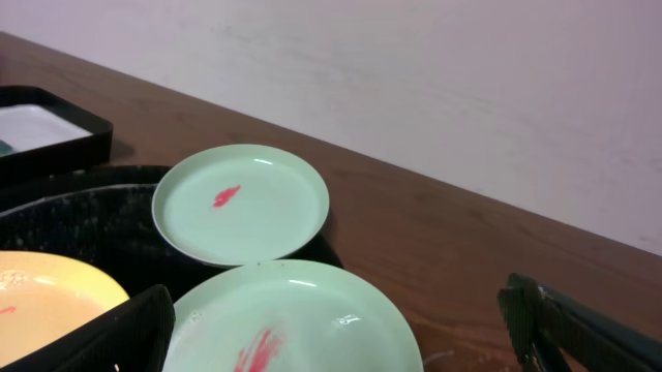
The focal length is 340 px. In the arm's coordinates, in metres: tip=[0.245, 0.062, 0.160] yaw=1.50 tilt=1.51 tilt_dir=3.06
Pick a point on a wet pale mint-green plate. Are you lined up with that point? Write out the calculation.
Wet pale mint-green plate: pixel (240, 202)
Going straight down, the gripper lands: below the image
Gap right in the image: about -0.073 m
Gap up in the image: about 0.261 m
Image right, in the arm's axes = (cos(yaw), sin(yaw)) = (cos(1.50), sin(1.50)) = (0.071, 0.997)
Image up, in the arm's axes = (-sin(yaw), cos(yaw)) = (-0.997, 0.071)
Move = gap right * image right + gap up * image up = -0.073 * (0.071, 0.997) + 0.261 * (-0.997, 0.071) = (-0.265, -0.054) m
New position = tip + move = (0.245, 0.062) + (-0.265, -0.054) = (-0.020, 0.008) m
Distance to move = sqrt((-0.265)^2 + (-0.054)^2) = 0.270 m
Lined up (within 0.02 m)? 0.270 >= 0.02, so no
